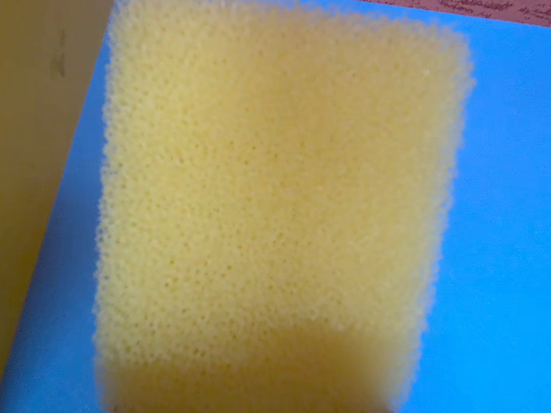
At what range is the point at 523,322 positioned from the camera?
127mm

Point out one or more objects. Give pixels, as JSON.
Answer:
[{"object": "yellow sponge", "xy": [272, 195]}]

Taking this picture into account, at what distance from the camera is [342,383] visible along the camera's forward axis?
2.85 inches

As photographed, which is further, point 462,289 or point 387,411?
point 462,289

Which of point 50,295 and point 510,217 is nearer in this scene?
point 50,295

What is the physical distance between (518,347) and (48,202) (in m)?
0.171

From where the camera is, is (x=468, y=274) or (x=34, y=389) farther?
(x=468, y=274)

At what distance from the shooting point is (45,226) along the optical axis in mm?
109

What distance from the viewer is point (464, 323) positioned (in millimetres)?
123

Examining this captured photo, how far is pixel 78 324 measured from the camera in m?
0.102

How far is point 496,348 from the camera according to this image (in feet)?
0.400

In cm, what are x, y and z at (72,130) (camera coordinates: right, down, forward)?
(-7.8, -2.7, 12.0)

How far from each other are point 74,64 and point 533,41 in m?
0.218

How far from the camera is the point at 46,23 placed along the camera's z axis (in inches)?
3.76

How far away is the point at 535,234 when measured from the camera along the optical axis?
5.52 inches

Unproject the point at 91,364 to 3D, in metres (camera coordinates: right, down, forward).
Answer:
(-0.058, 0.046, 0.099)

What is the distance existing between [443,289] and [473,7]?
342mm

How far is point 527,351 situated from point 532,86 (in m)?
0.117
